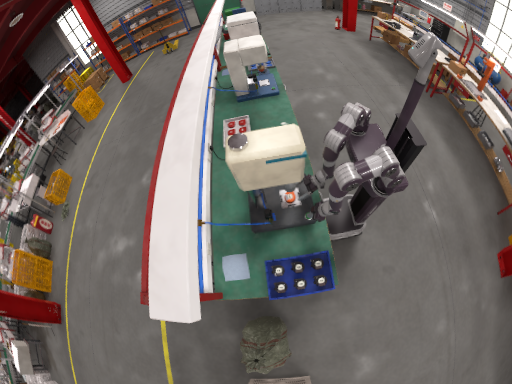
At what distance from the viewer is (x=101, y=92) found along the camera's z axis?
530.7 centimetres

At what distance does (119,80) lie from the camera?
5286mm

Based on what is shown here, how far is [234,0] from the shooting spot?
5372 millimetres

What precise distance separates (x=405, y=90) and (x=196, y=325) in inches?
194.43

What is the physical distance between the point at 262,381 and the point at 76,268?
324.9 centimetres

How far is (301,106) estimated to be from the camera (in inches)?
110.91

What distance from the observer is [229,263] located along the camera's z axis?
1.184 meters

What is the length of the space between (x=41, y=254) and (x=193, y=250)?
4858 millimetres

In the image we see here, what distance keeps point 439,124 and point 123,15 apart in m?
11.207

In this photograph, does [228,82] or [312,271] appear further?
[228,82]

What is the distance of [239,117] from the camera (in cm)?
170.9

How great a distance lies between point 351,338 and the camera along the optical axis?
1.402 metres

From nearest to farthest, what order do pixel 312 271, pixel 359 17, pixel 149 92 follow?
pixel 312 271 → pixel 149 92 → pixel 359 17

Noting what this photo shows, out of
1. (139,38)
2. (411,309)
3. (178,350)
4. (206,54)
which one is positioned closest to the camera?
(206,54)

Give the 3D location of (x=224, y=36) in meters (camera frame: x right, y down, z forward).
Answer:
(-0.567, -2.799, 2.807)

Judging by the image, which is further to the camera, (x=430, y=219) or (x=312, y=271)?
(x=430, y=219)

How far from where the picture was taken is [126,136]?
3.356 m

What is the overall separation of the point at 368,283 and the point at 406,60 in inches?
207.58

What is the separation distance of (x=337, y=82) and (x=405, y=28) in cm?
303.3

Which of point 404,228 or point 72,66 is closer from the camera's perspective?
point 404,228

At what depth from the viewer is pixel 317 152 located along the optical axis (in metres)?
2.392

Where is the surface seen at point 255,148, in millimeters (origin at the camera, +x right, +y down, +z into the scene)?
(-2, -162, 734)

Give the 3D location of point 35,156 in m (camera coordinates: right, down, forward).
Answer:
(-6.571, -1.058, 3.241)
